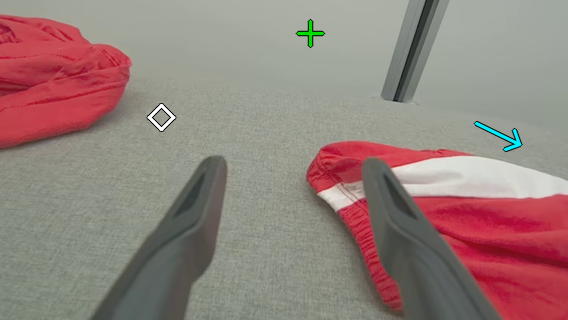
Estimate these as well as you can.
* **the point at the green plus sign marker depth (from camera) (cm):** 66.7
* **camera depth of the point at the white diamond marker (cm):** 32.6
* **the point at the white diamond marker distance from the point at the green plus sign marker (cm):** 42.5
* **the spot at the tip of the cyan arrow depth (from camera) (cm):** 36.7
